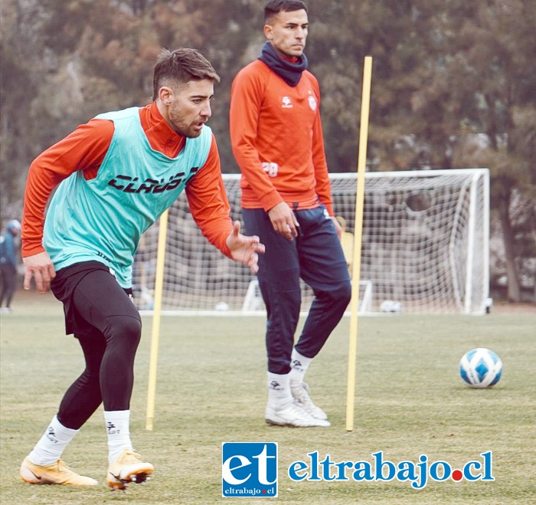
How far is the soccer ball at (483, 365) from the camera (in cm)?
1443.7
